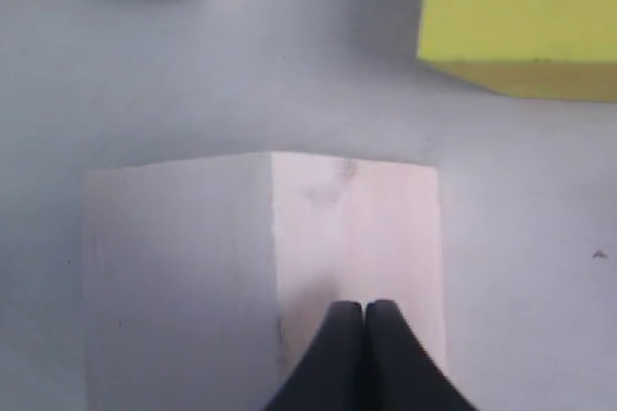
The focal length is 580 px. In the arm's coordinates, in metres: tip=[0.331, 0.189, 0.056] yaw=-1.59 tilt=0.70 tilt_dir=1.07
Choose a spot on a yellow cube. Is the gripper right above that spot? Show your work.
Yellow cube: at (590, 11)
Where the gripper would land: (499, 285)
Error right in the picture: about 0.038 m
Error up in the picture: about 0.067 m
Picture right, in the arm's axes = (cos(yaw), sin(yaw)) = (cos(-1.59), sin(-1.59)) = (-0.019, -1.000)
Picture up, in the arm's axes = (-sin(yaw), cos(yaw)) = (1.000, -0.019)
Move = error right * picture right + error up * picture up = 0.038 * (-0.019, -1.000) + 0.067 * (1.000, -0.019) = (0.066, -0.039) m
Target = tip + move = (0.331, 0.189) + (0.066, -0.039) = (0.397, 0.150) m
Length of the move = sqrt(0.066^2 + (-0.039)^2) = 0.077 m
Lined up (within 0.02 m)? 0.077 >= 0.02, so no
